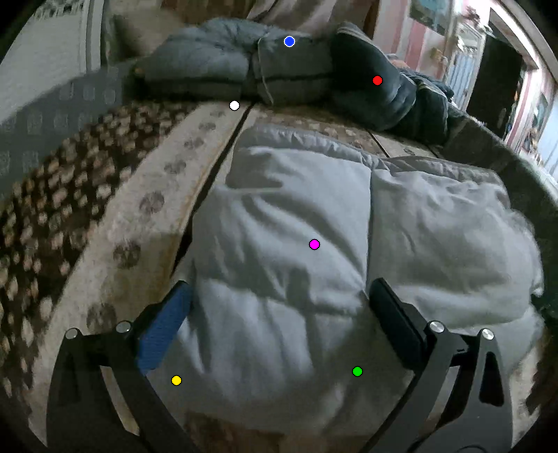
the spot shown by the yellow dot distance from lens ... 8.0 cm
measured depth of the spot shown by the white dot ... 68.7 cm
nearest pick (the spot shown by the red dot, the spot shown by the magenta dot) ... The spot shown by the magenta dot
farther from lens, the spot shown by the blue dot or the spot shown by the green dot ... The spot shown by the blue dot
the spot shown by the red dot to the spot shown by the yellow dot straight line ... 86.4 cm
